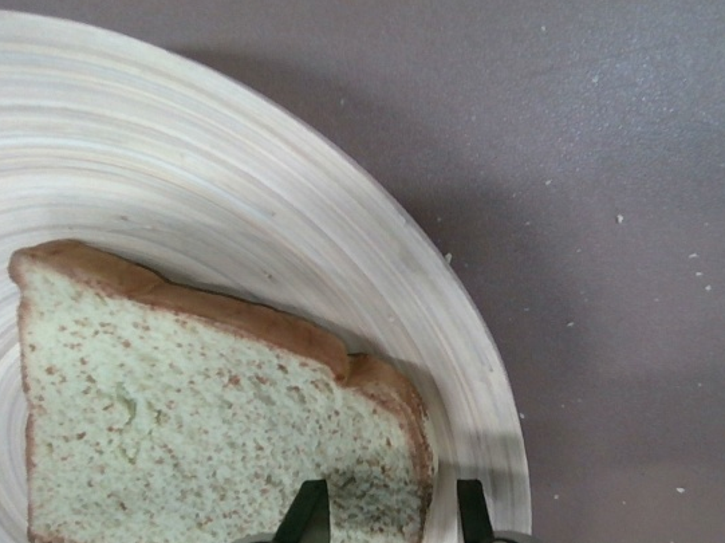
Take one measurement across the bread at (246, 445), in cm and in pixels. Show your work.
Actual span ≈ 13.9 cm
Edge pixels: (22, 383), (431, 496)
Span in the image = √((431 - 22)² + (496 - 383)²) = 424 px
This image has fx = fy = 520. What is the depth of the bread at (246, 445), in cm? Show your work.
Distance = focal length × actual span / span in the image = 520 × 13.9 / 424 = 17.0 cm
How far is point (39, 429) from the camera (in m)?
0.174
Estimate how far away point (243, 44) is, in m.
0.169
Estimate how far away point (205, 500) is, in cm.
17.2
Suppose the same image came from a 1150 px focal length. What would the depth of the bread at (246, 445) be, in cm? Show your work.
Distance = focal length × actual span / span in the image = 1150 × 13.9 / 424 = 37.7 cm
